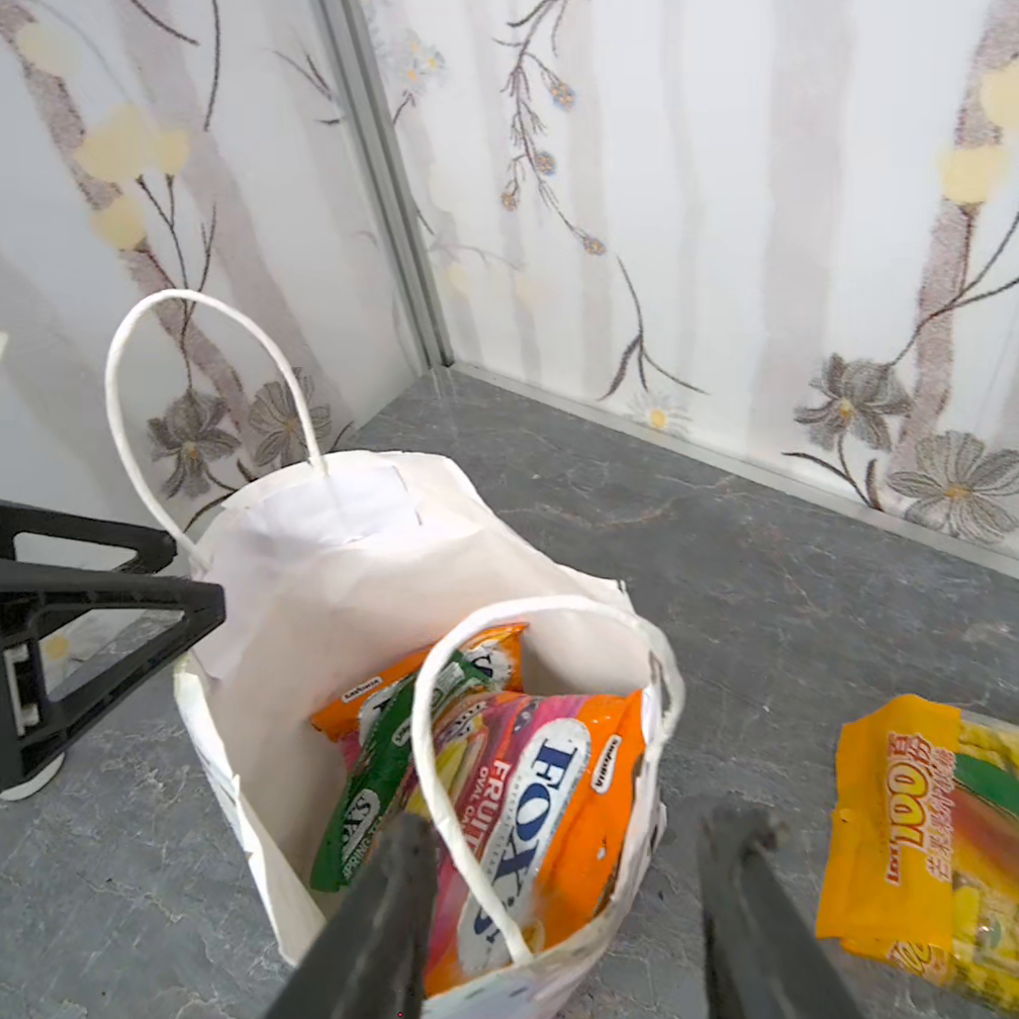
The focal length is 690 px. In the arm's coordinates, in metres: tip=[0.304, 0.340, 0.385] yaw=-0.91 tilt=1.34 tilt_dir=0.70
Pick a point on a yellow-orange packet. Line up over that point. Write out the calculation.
Yellow-orange packet: at (1012, 876)
Where the gripper would land: below the picture
Gap right in the picture ≈ 0.187 m
Gap up in the picture ≈ 0.096 m
Picture right, in the arm's axes = (cos(yaw), sin(yaw)) = (cos(-0.91), sin(-0.91)) = (0.614, -0.790)
Picture up, in the arm's axes = (-sin(yaw), cos(yaw)) = (0.790, 0.614)
Move = gap right × picture right + gap up × picture up = 0.187 × (0.614, -0.790) + 0.096 × (0.790, 0.614) = (0.191, -0.089) m
New position = tip + move = (0.304, 0.340) + (0.191, -0.089) = (0.495, 0.251) m
Distance to move = √(0.191² + (-0.089)²) = 0.211 m
Lined up before moving (within 0.02 m)? 0.211 ≥ 0.02, so no
